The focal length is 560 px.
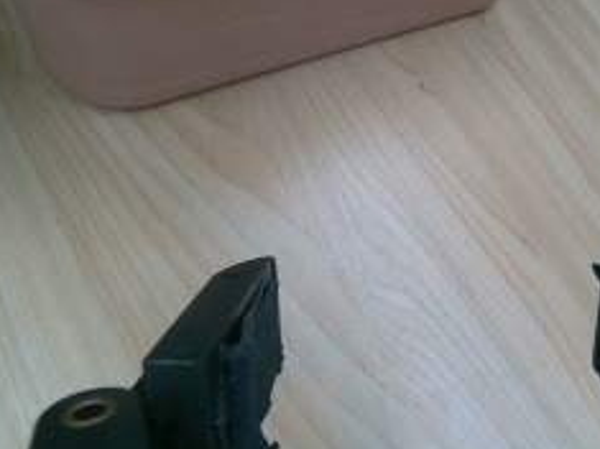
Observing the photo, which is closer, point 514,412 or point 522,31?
point 514,412

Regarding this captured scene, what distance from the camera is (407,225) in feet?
0.826

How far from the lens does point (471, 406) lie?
21.7 cm

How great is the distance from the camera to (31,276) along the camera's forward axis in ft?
0.731

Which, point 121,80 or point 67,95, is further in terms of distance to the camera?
point 67,95

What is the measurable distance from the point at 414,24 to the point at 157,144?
0.489ft

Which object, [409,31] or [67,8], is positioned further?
[409,31]

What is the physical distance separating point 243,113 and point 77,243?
0.300 ft

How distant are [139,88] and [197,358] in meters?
0.196

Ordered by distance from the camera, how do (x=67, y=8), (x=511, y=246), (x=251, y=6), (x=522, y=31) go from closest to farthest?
(x=67, y=8) < (x=251, y=6) < (x=511, y=246) < (x=522, y=31)

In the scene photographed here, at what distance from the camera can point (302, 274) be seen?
23.5cm

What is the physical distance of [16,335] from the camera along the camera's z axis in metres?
0.212

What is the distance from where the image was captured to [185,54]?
0.778ft

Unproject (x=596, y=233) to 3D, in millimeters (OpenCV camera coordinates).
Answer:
(151, 4, 264)

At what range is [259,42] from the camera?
252 mm

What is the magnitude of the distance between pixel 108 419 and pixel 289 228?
18.0 centimetres

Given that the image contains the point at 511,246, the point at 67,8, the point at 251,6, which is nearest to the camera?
the point at 67,8

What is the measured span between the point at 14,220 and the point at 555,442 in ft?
0.766

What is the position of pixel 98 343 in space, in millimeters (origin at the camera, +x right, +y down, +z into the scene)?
(-72, 44, 214)

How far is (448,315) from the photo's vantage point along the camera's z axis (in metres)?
0.234

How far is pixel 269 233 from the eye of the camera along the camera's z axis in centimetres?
24.1

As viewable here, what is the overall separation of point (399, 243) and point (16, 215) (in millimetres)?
153

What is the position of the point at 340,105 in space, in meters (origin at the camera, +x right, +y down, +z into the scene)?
(0.021, -0.058, 0.277)
